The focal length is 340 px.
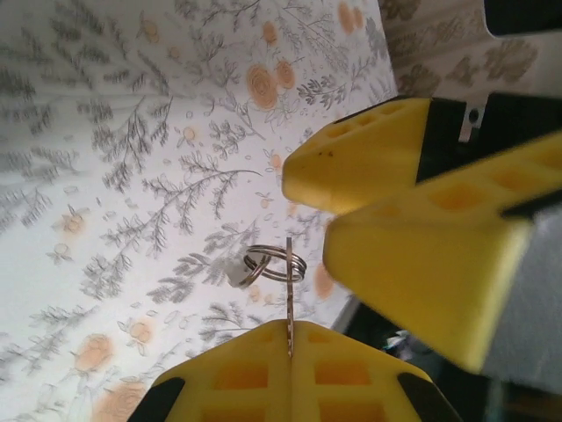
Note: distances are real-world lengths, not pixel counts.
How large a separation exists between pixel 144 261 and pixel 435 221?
0.606 ft

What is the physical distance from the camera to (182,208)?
230 mm

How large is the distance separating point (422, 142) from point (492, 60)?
0.521 meters

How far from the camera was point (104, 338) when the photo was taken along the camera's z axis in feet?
0.612

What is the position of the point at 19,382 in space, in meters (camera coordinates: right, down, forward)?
(-0.122, 0.079, 0.156)

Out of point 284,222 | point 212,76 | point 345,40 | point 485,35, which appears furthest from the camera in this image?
point 485,35

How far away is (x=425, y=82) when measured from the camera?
23.37 inches

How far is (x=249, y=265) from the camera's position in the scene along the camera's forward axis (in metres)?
0.277

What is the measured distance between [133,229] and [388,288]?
0.171m

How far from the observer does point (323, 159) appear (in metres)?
0.130

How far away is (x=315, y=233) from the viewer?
35.5 cm

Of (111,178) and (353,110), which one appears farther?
(353,110)

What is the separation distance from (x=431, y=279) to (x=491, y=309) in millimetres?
11

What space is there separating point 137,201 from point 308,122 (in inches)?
8.22

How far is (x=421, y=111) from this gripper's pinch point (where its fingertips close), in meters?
0.097

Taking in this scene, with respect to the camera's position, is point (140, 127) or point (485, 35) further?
point (485, 35)

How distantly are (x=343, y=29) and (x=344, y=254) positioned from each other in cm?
43.2

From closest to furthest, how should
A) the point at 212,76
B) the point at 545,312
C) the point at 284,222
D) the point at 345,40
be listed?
the point at 545,312 → the point at 212,76 → the point at 284,222 → the point at 345,40

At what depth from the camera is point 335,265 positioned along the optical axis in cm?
8.0

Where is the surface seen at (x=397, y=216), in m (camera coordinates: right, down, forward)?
(0.023, 0.001, 0.071)

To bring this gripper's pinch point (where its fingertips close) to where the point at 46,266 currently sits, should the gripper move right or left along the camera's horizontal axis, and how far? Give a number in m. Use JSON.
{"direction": "left", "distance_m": 0.119}

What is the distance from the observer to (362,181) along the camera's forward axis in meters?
0.137

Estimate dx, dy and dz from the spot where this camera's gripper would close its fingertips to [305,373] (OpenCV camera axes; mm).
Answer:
(2, -4, -29)

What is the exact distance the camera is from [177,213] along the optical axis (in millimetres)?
228

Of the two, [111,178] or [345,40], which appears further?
[345,40]

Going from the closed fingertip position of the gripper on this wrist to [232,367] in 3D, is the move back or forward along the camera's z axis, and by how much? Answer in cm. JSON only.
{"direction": "back", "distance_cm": 2.3}

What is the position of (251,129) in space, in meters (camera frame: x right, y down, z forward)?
(-0.027, -0.069, 0.288)
